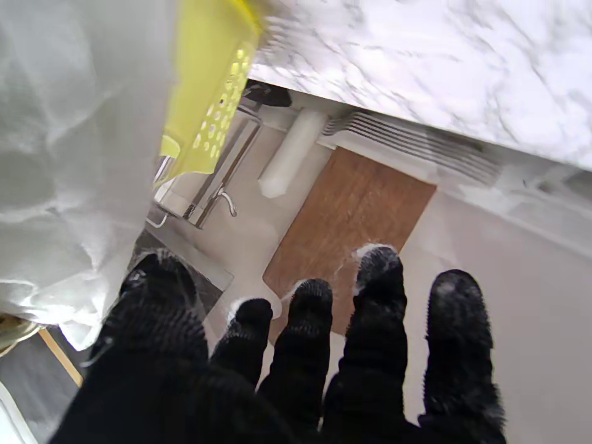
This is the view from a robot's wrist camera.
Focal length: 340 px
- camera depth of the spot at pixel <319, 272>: 49.2cm
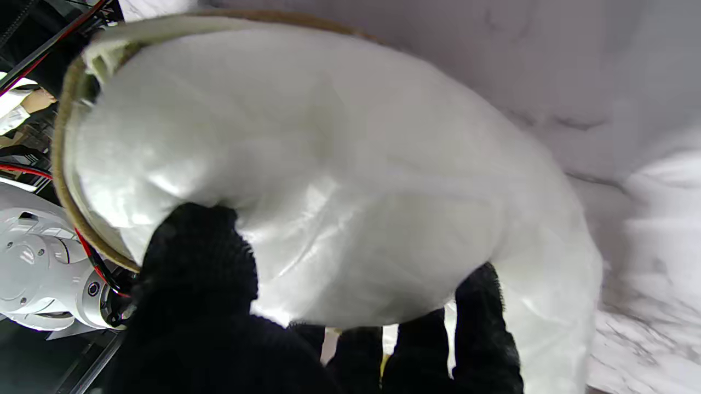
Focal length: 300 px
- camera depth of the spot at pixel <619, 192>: 13.5cm
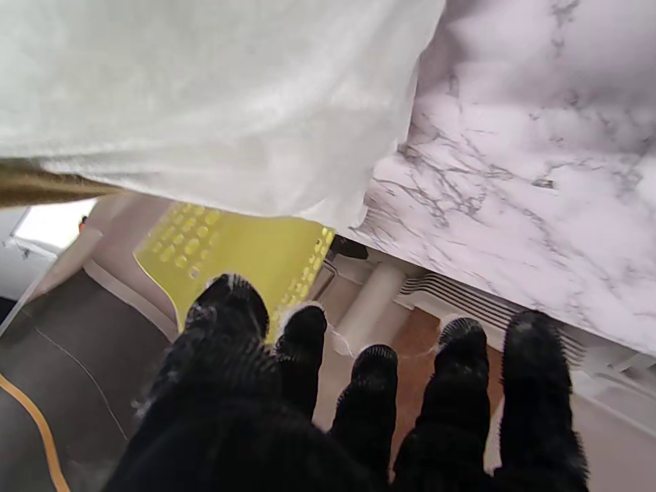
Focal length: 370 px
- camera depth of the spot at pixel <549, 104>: 15.8cm
